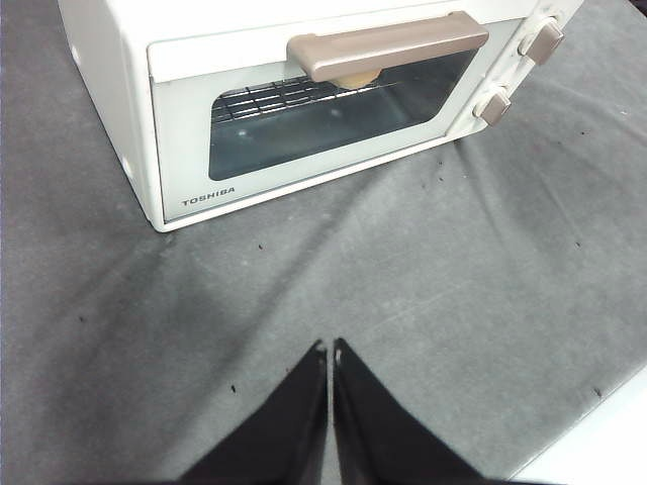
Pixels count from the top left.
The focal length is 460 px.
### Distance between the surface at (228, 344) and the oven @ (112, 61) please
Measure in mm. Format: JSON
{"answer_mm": 206}

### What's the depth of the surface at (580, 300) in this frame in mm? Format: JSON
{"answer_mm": 463}

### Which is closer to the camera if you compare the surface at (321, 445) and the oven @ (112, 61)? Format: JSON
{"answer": "surface at (321, 445)"}

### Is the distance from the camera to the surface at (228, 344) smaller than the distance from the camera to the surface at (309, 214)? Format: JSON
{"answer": true}

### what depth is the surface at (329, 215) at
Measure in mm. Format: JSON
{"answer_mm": 435}

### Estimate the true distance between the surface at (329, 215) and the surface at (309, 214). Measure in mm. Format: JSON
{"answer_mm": 19}

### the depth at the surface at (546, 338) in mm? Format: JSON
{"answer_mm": 428}

